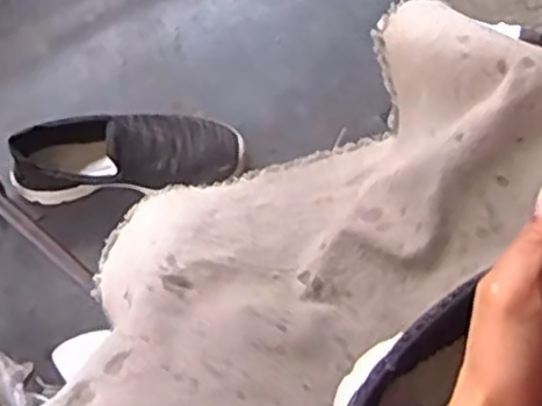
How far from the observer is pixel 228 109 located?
904mm

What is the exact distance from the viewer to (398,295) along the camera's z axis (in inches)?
20.77

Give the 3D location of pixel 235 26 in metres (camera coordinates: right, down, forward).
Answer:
(-0.044, -0.218, 0.938)

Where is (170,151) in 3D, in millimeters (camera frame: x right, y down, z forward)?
(-108, -56, 835)

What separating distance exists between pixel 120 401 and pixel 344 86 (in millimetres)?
551

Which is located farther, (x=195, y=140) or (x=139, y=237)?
(x=195, y=140)

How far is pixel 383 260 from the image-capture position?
0.54 meters

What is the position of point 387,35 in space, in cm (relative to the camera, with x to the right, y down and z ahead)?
(8.7, -12.6, 57.5)

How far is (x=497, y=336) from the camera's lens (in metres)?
0.36

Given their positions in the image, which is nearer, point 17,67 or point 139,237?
point 139,237

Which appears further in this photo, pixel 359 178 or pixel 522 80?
pixel 359 178

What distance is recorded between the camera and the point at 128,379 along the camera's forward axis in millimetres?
435

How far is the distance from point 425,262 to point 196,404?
0.18m

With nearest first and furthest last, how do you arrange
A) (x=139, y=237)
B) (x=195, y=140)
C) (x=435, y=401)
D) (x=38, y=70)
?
(x=435, y=401) → (x=139, y=237) → (x=195, y=140) → (x=38, y=70)

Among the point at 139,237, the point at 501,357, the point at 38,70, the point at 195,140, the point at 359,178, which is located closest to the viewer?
the point at 501,357

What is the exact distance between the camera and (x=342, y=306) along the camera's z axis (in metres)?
0.55

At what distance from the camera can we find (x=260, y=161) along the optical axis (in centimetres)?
89.2

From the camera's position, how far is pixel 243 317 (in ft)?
1.64

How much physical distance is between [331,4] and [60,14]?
1.128 feet

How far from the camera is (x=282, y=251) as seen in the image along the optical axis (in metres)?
0.58

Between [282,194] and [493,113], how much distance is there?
0.659ft

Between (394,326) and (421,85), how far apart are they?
172 mm

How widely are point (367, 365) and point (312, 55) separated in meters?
0.53
